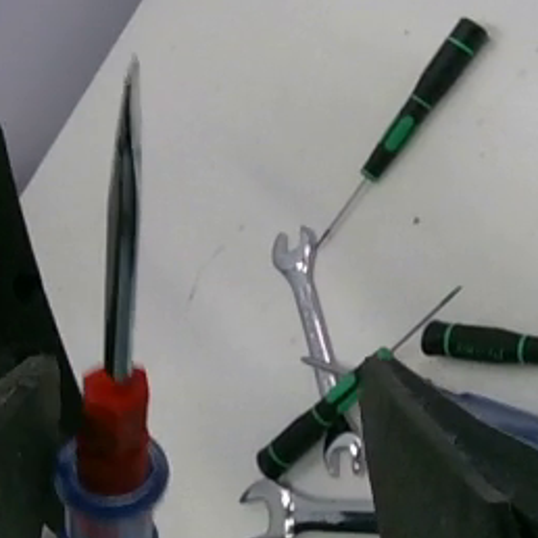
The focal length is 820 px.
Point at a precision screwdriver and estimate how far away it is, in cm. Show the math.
Pixel: (468, 36)
Edges: (317, 244), (477, 25)
Apparent span = sqrt((477 - 317)**2 + (244 - 25)**2) = 271 px
Actual span ~ 14.4 cm
Depth = focal length * actual span / apparent span = 820 * 14.4 / 271 = 43.6 cm
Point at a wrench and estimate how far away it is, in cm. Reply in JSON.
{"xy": [297, 514], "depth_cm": 41.9}
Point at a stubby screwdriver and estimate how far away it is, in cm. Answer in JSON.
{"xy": [305, 430], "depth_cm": 41.7}
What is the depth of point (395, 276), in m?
0.427
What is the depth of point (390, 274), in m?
0.428
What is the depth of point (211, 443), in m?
0.482
